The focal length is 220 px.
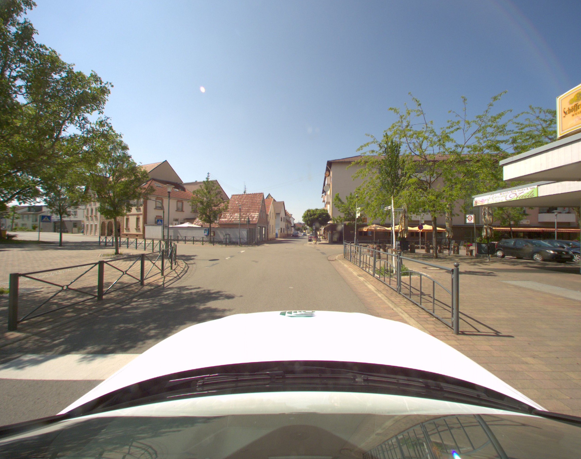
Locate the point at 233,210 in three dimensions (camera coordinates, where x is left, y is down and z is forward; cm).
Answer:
(882, -293, 3396)

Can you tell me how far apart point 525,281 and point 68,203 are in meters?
31.4

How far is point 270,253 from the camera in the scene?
52.7 feet

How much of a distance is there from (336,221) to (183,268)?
69.0 ft

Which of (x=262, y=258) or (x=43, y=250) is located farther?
(x=43, y=250)

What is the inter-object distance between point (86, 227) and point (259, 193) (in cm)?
4311

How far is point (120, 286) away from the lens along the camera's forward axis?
6629 millimetres

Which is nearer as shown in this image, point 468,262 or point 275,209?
point 468,262

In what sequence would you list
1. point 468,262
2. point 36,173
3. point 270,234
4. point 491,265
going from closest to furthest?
point 36,173 < point 491,265 < point 468,262 < point 270,234

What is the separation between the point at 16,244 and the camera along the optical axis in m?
21.5

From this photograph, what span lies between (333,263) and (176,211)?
36.3 meters

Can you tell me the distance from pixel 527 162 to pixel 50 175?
12.4 m

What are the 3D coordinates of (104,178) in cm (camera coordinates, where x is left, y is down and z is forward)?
(1246, -337, 1480)

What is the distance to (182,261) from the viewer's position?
12.9 metres

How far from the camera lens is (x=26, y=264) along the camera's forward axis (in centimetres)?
1034

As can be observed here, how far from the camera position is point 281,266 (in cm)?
1021

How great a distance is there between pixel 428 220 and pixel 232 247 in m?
27.6

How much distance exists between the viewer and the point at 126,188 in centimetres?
1412

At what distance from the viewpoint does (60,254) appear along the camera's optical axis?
14.4 m

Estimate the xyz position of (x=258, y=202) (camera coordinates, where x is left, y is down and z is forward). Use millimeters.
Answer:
(4981, -4151, 33433)

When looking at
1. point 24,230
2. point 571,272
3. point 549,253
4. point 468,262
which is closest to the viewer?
point 571,272

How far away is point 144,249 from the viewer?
19.9m

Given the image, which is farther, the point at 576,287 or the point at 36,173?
the point at 36,173
